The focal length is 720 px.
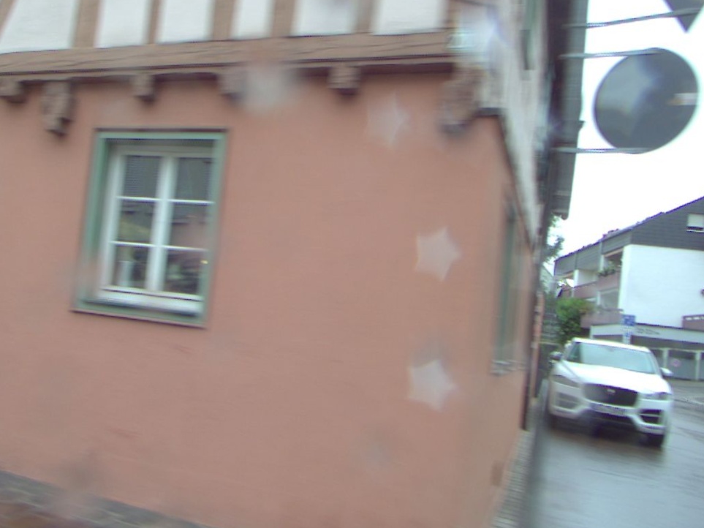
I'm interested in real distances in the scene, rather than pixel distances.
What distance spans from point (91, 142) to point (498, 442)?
157 inches

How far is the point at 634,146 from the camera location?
4.39 m

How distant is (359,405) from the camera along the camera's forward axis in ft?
14.6

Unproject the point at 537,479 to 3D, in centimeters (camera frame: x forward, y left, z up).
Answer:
(805, -198, -225)

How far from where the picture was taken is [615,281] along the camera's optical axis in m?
53.1

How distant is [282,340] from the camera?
15.3ft

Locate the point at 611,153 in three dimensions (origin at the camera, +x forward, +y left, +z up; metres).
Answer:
(4.40, -1.45, 0.59)

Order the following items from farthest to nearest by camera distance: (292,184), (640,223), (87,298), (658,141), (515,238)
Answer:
(640,223)
(515,238)
(87,298)
(292,184)
(658,141)

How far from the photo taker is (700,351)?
143 feet

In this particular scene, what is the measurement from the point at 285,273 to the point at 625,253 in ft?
184

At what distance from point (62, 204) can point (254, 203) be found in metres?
1.56

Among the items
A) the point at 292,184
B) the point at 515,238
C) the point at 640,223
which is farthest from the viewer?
the point at 640,223

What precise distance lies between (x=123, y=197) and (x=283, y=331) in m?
1.78

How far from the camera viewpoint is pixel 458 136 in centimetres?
452

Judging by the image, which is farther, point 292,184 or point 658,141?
point 292,184

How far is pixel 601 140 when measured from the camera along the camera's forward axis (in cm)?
435

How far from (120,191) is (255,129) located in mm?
1217

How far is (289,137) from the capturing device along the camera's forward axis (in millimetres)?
4770

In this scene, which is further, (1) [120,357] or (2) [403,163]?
(1) [120,357]

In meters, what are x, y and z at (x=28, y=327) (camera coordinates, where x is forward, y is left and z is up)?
(5.16, 2.44, -0.46)

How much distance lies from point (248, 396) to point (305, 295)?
74 cm

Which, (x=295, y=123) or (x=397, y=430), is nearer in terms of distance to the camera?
(x=397, y=430)

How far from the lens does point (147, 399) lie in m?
4.82
